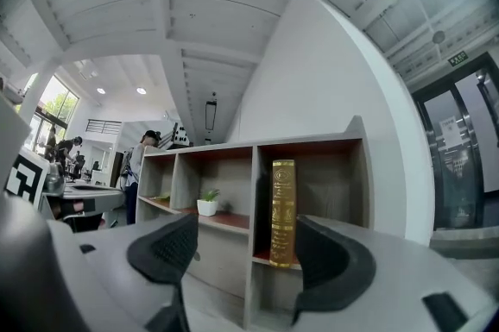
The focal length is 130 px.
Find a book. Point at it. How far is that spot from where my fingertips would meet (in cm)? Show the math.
Where the fingertips would meet: at (240, 214), depth ~ 10.7 cm
Book: at (281, 212), depth ~ 23.9 cm
Forward = object depth - fingertip depth = 23.9 - 10.7 = 13.2 cm
Right of the fingertips ~ 7.4 cm
Down from the fingertips ~ 6.3 cm
Straight-line distance = sqrt(forward**2 + right**2 + down**2) = sqrt(13.2**2 + 7.4**2 + 6.3**2) = 16.4 cm
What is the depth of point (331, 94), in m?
0.445
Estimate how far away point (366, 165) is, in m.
0.212
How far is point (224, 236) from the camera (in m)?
0.420
